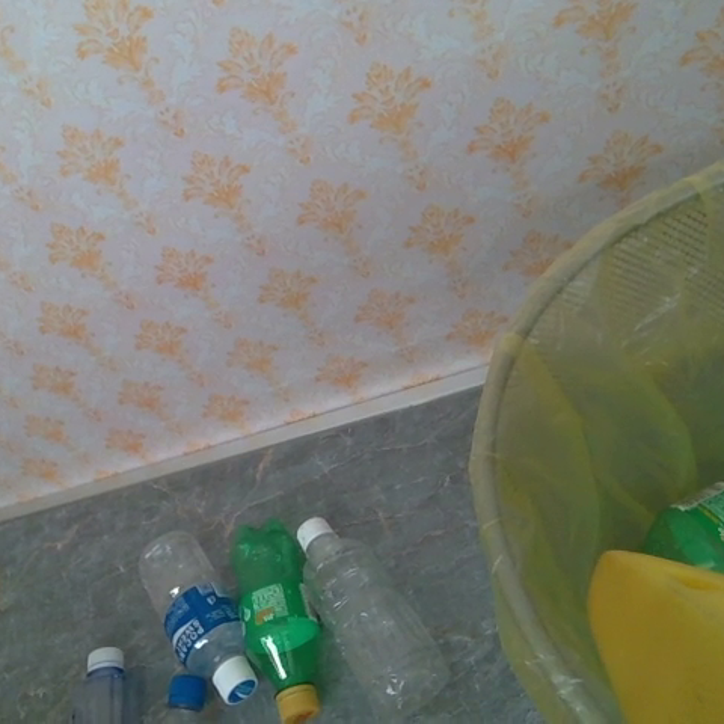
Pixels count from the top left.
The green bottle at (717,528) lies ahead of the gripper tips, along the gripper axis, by 17.2 centimeters.
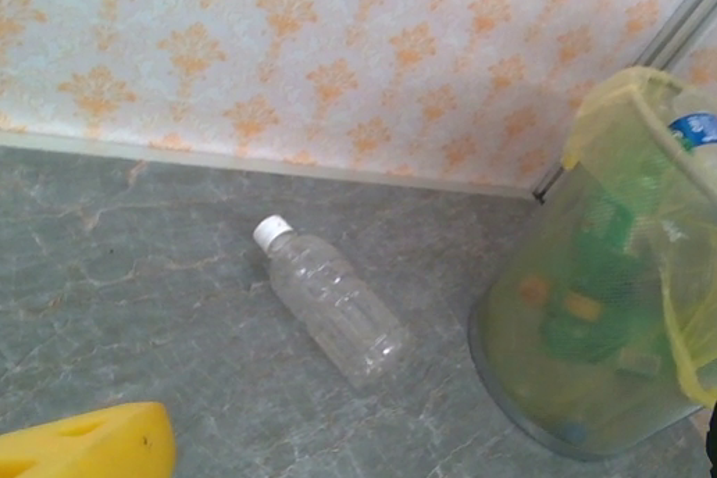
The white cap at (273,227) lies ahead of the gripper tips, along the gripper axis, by 35.0 centimeters.
